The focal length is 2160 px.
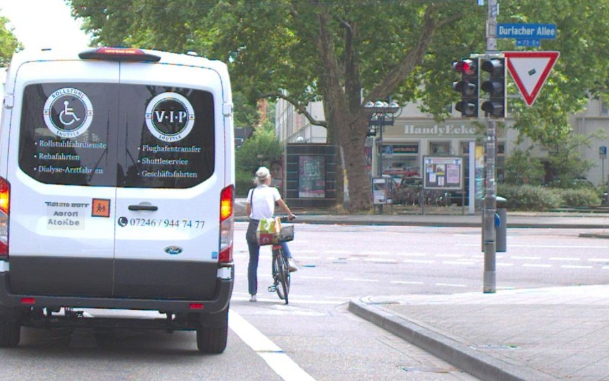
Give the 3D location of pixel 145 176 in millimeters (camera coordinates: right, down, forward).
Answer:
(-1290, -112, 17394)

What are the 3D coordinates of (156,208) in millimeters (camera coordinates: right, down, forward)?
(-1187, 144, 17342)

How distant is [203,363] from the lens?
58.0 ft

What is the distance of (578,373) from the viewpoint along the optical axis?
16.0 m

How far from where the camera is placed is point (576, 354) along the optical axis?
17.8 meters

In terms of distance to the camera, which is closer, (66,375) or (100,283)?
(66,375)

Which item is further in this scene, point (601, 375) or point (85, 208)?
point (85, 208)

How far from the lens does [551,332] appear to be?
19.9m

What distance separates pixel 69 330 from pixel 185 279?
1.56 m

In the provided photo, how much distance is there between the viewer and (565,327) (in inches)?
813

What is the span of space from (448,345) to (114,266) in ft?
11.8

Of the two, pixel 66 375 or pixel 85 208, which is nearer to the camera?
pixel 66 375

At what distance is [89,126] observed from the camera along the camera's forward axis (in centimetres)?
1739

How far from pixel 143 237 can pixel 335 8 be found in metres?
60.1

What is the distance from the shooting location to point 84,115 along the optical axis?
17395mm

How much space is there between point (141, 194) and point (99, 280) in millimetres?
766

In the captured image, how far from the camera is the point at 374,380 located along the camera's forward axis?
16622 millimetres

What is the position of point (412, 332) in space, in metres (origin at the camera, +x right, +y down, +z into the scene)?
(1.07, 1.40, 21.44)

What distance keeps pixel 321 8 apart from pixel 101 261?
60.7m

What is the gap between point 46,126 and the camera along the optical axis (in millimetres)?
17465

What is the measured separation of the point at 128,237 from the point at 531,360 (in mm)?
3368
